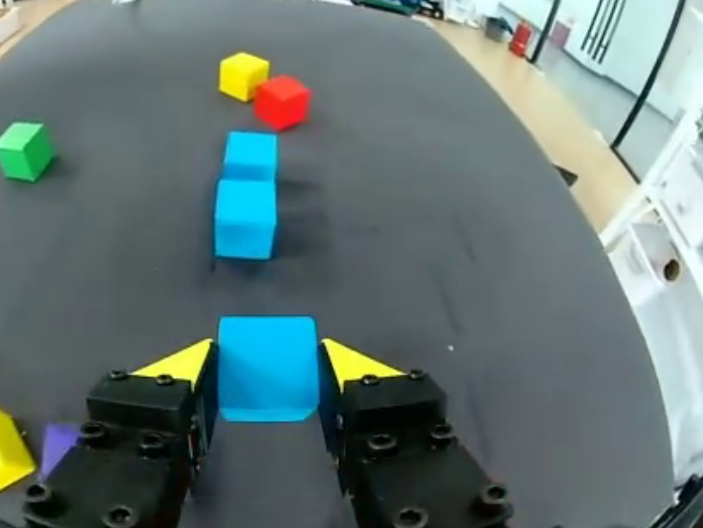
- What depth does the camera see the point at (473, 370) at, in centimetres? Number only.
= 18.5
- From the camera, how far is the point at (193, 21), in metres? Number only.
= 0.363
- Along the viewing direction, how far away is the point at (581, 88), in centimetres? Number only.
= 302.9
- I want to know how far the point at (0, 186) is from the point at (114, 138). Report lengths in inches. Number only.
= 3.8
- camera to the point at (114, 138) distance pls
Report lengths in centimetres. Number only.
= 21.1
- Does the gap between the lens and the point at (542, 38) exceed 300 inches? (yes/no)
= no
